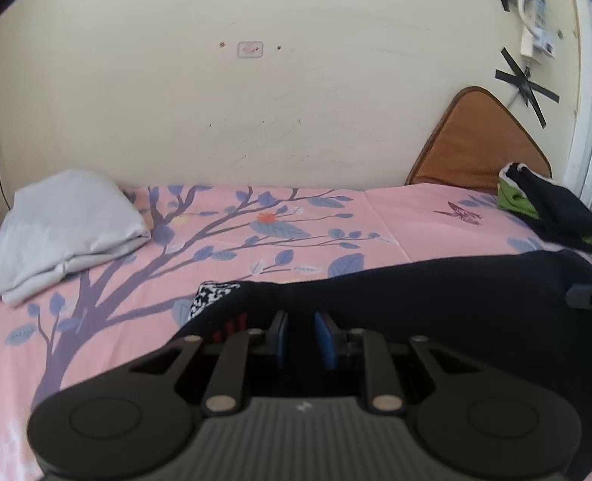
Point (288, 88): less than 20 cm from camera? Write 1 for yes and 0 for no.
0

Based on this photo, what's the distance between point (347, 53) and point (288, 88)? Tell me briefly.
Estimated: 9.7 cm.

Next, the distance between point (442, 96) and point (210, 267). Tell me briefly.
Straight line: 40.9 cm.

Tell me the distance from the camera to point (145, 295). Tell me briefly.
That's 20.0 cm.

Tell me how far into the scene point (442, 96) sits, measured from the camera. Tell me briefly.
About 35.8 cm from the camera.

